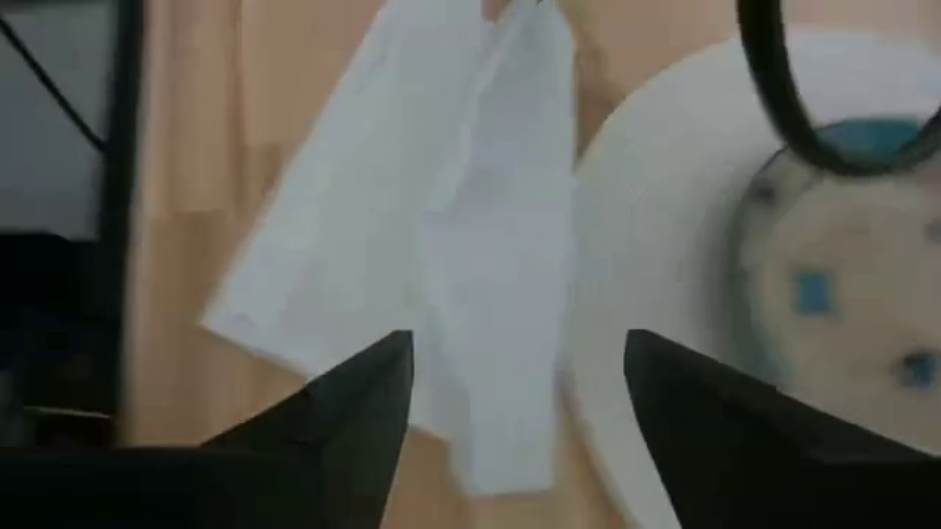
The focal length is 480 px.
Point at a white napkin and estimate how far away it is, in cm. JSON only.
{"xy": [427, 265], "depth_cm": 23.7}
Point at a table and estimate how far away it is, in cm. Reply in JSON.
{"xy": [191, 191], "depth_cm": 24.4}
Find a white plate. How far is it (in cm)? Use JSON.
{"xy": [647, 278], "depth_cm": 24.0}
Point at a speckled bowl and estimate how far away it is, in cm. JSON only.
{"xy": [846, 272], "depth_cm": 23.9}
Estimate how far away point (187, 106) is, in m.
0.263
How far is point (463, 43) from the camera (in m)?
0.289
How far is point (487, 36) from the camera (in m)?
0.293
